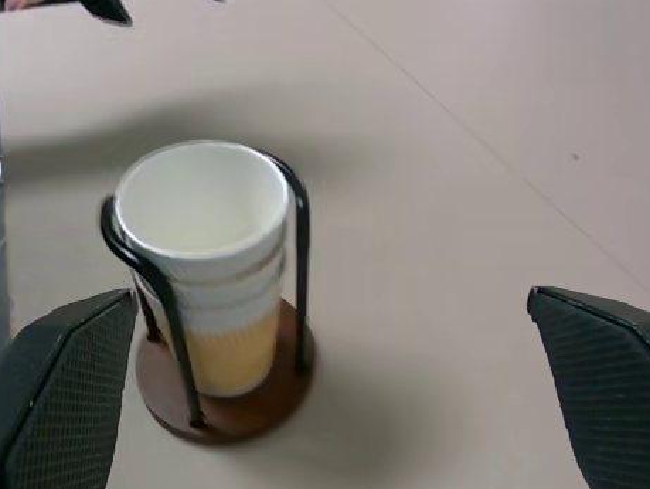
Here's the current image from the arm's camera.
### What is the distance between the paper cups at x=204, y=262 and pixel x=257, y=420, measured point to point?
About 11.8 centimetres.

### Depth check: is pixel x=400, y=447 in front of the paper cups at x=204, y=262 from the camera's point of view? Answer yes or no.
No.

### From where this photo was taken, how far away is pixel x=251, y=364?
About 28.0 centimetres.

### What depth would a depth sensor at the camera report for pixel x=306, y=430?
About 29.3 centimetres.

